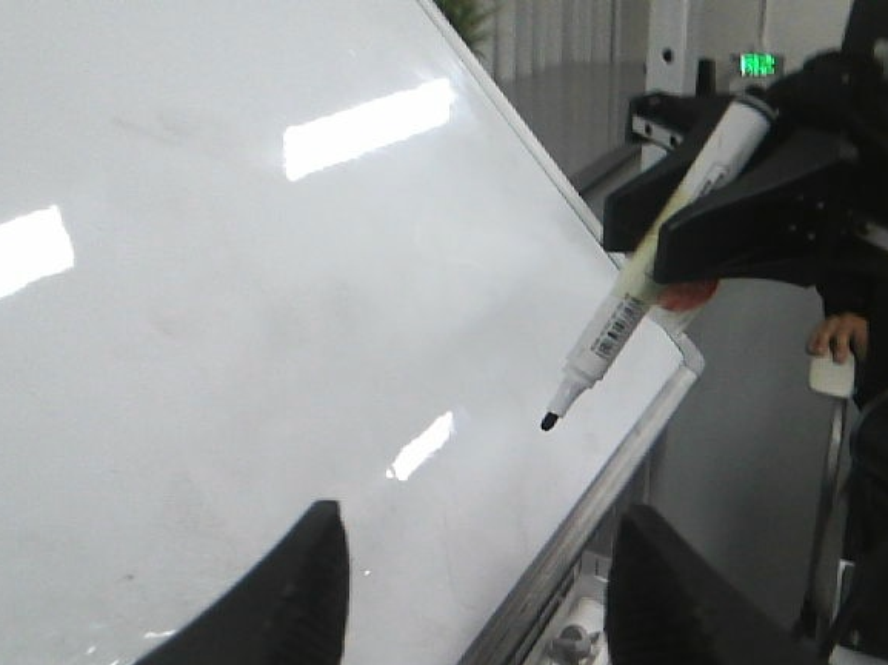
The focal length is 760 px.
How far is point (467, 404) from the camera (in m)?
0.445
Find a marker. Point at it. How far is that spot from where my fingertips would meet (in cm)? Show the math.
Where the fingertips would meet: at (481, 554), depth ≈ 11.6 cm
Marker: at (741, 130), depth ≈ 25.6 cm
Ahead = object depth − fingertip depth = 25.6 − 11.6 = 14.0 cm
Right of the fingertips ≈ 8.7 cm
Down from the fingertips ≈ -10.3 cm
Straight-line distance = √(ahead² + right² + down²) = √(14.0² + 8.7² + (-10.3)²) = 19.4 cm
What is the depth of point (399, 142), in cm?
51.1
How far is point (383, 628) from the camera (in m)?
0.344
